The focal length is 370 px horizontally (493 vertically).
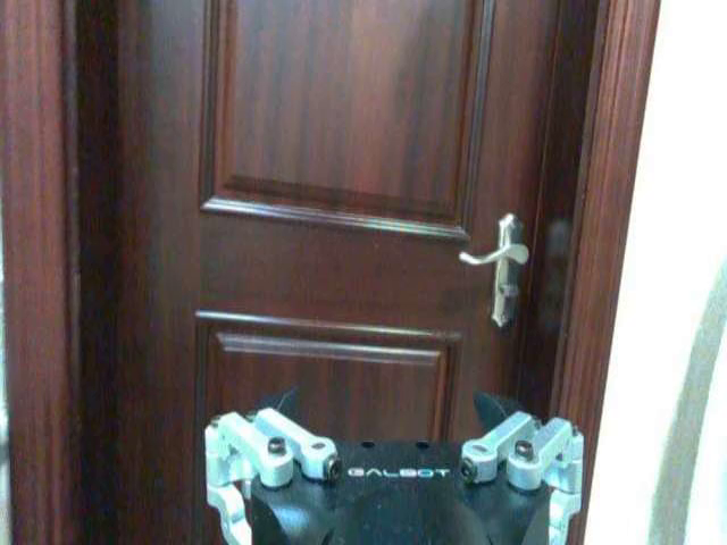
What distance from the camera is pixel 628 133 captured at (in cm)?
53.8

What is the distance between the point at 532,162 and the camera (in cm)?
65.2

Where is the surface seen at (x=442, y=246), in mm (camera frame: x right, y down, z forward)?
(129, -38, 651)

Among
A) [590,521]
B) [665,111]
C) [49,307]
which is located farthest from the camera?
[590,521]

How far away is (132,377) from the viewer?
61.7 centimetres

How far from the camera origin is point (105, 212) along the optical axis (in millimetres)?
543

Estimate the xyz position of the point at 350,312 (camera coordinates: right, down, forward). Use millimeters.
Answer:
(-32, 48, 647)

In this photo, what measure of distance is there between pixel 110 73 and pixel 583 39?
2.327 feet

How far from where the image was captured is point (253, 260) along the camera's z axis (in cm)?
62.0

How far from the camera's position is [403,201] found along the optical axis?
25.04 inches

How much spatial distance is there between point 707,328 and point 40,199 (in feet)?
3.304

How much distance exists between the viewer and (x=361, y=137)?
0.617 metres

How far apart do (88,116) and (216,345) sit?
306mm

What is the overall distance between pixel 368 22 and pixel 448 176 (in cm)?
22.8

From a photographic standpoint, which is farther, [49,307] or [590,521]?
[590,521]

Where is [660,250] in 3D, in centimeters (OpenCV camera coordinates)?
(47.2, -3.1, 59.9)

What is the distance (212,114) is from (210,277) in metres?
0.197

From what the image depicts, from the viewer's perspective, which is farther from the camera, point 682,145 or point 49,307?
point 682,145

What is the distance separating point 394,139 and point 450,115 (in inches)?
3.93

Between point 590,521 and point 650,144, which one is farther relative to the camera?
point 590,521

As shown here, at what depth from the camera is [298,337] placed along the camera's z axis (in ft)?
2.106

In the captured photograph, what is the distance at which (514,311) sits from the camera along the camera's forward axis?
67.1cm

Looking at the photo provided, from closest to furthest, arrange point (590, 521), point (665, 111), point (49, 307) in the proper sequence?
point (49, 307), point (665, 111), point (590, 521)
